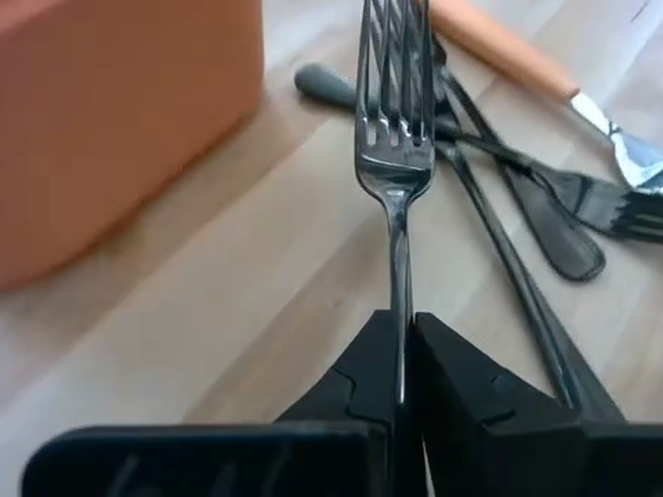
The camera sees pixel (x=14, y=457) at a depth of 128 mm.
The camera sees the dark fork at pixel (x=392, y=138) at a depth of 121 mm.
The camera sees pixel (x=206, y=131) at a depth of 174 mm.
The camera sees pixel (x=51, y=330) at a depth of 147 mm.
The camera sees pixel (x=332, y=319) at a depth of 142 mm.
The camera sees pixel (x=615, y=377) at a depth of 125 mm.
